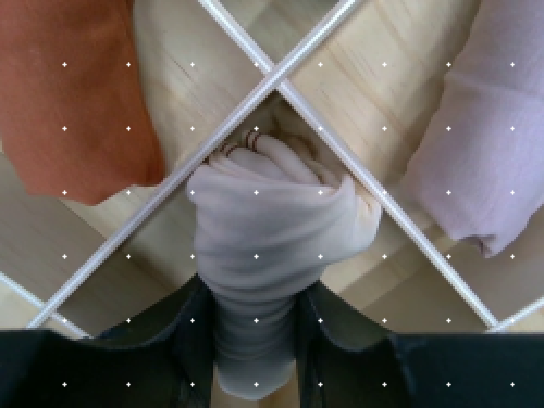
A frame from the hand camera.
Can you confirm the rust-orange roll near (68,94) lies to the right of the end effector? nope
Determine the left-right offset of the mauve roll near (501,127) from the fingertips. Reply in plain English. Best guess: 7 centimetres right.
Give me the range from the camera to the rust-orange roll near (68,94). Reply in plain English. Close to 9 centimetres.
